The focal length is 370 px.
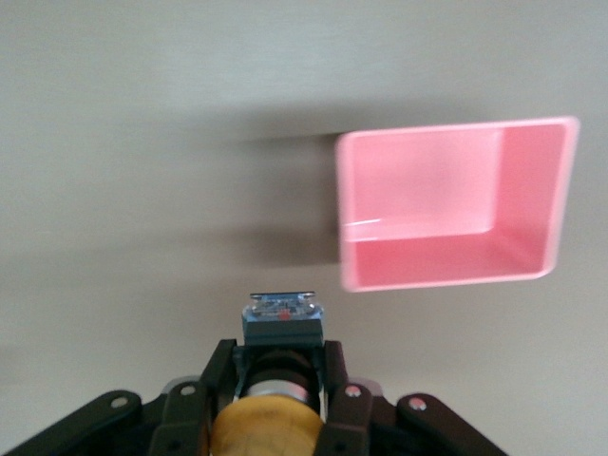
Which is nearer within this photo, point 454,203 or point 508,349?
point 454,203

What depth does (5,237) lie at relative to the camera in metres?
0.31

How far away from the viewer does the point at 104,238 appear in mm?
314

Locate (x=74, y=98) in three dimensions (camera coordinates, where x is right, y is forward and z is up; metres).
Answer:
(-0.176, 0.276, 0.100)

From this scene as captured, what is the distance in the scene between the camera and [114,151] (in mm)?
290

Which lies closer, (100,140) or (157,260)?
(100,140)

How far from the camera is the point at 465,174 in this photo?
0.30 metres

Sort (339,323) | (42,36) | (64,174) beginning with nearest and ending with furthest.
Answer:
(42,36) < (64,174) < (339,323)

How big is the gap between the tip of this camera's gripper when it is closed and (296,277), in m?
0.17

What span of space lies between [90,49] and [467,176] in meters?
0.31

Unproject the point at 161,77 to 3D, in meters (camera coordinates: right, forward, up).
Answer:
(-0.109, 0.274, 0.114)

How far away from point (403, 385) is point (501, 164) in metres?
0.23

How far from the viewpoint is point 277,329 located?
150 mm

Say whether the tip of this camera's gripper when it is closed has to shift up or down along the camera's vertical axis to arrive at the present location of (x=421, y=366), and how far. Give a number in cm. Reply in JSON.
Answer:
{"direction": "down", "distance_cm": 7.8}

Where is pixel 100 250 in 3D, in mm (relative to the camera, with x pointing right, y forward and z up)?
(-179, 317, -18)

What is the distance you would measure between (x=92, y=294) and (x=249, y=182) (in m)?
0.18

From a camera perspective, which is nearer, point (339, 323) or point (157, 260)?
point (157, 260)

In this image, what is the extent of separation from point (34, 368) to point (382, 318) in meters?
0.34

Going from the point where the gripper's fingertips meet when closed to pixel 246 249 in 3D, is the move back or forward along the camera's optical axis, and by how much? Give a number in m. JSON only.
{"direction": "forward", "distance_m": 0.158}

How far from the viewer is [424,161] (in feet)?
0.98

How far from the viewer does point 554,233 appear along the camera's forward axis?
256 millimetres

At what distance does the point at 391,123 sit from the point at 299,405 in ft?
0.77

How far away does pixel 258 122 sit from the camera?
0.29 m

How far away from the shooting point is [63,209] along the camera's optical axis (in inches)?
11.97

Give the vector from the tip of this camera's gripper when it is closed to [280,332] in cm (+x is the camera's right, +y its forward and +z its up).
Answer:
(0.0, -1.5, 1.8)

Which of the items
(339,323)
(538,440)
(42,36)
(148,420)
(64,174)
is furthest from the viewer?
(538,440)

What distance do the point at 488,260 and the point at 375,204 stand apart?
9.8 cm
